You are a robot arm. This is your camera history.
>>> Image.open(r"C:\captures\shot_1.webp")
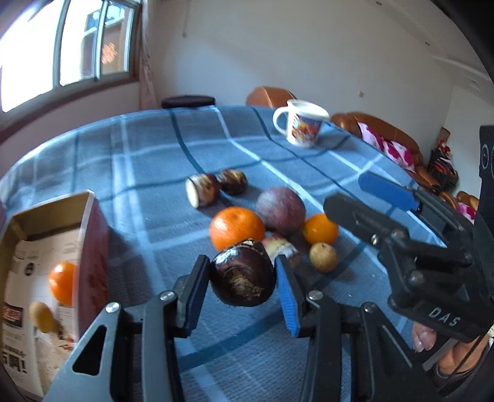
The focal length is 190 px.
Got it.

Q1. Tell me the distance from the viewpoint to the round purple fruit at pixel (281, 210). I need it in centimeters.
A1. 16.8 cm

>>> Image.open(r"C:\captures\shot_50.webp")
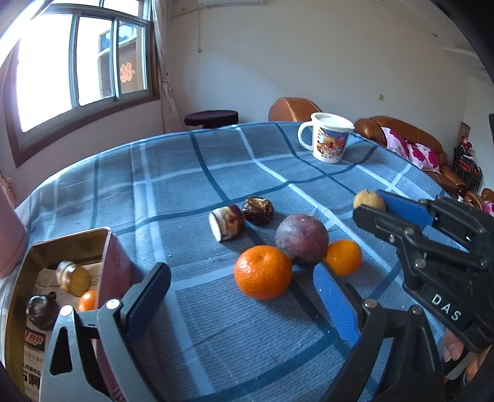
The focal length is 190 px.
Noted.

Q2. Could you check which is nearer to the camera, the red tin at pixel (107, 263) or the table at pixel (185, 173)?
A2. the red tin

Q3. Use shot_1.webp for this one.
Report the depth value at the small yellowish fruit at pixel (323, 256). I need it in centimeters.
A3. 15.5 cm

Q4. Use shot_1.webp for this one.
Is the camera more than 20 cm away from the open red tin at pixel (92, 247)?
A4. no

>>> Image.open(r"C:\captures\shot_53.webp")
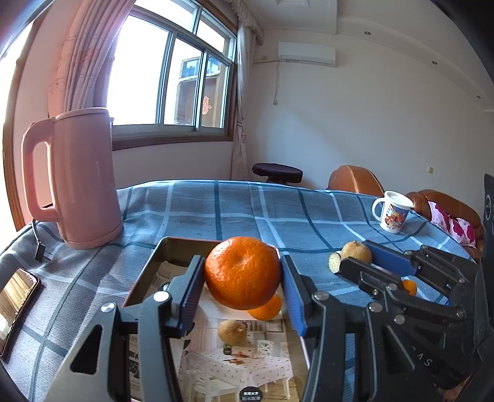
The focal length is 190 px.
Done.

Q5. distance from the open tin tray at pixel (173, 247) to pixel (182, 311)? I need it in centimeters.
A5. 17.9 cm

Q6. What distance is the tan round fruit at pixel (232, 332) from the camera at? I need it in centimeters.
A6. 14.1 cm

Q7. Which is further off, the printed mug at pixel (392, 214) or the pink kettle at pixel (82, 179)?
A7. the printed mug

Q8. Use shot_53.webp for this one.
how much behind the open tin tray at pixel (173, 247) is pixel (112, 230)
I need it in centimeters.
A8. 4.4 cm

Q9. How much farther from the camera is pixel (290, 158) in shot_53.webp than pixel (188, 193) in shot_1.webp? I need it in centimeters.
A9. 223.3 cm

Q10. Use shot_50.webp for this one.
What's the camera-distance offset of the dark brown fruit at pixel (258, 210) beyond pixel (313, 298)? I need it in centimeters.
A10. 7.2 cm

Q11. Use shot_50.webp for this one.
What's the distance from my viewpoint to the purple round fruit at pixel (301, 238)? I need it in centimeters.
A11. 15.1 cm

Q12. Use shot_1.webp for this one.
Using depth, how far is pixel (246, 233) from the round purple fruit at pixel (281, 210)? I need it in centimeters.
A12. 4.0 cm

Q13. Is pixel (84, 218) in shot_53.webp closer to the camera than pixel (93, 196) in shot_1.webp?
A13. no

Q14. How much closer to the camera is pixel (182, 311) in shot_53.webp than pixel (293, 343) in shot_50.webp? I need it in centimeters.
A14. 4.6 cm

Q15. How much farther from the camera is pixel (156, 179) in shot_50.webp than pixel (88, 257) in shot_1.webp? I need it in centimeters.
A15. 19.4 cm

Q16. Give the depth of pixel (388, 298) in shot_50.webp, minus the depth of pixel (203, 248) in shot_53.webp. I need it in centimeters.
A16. -10.6 cm

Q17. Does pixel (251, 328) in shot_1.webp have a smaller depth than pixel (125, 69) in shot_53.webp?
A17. yes

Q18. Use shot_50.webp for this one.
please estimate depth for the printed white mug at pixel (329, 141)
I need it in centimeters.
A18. 34.8 cm

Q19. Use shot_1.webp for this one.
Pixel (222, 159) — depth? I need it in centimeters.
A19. 30.9 cm

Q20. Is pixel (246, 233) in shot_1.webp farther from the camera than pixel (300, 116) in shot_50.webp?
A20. no

